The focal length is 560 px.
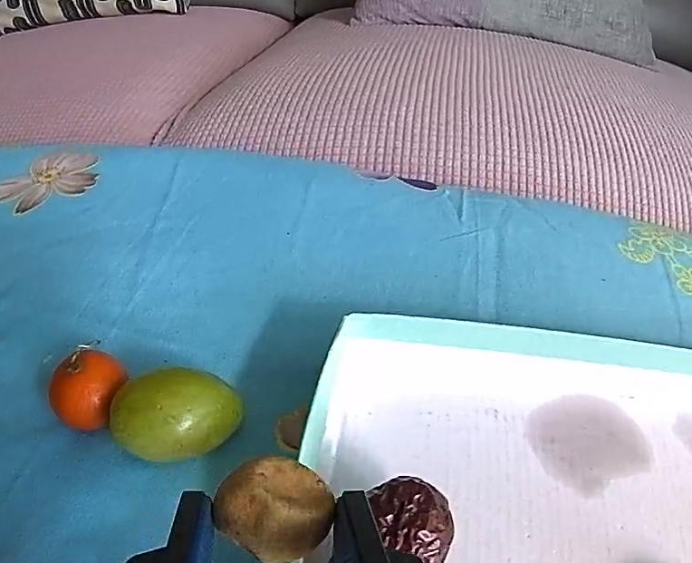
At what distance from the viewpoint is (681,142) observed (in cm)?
45.1

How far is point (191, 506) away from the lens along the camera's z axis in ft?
0.340

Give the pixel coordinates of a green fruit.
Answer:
(177,413)

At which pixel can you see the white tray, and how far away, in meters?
[615,359], 0.227 meters

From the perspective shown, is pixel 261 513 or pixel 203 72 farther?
pixel 203 72

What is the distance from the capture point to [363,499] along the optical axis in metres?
0.111

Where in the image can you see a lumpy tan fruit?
(275,509)

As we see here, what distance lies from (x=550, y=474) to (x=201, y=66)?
0.608m

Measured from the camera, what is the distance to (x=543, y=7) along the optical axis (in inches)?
24.46

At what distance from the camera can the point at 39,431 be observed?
0.210 m

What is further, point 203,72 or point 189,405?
point 203,72

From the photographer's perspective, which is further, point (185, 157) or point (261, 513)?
point (185, 157)

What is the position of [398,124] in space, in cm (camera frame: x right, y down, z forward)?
(4.5, -12.9, 44.4)

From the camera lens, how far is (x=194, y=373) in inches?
8.25

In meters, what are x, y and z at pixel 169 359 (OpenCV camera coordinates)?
(-0.082, 0.035, 0.247)

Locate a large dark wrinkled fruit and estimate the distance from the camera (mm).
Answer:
[416,513], 157 mm

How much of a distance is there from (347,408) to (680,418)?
0.533ft

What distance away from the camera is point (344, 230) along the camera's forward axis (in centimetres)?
32.1

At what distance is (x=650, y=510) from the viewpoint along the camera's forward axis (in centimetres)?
19.1

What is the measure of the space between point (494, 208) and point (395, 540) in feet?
0.803

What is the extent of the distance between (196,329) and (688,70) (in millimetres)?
905
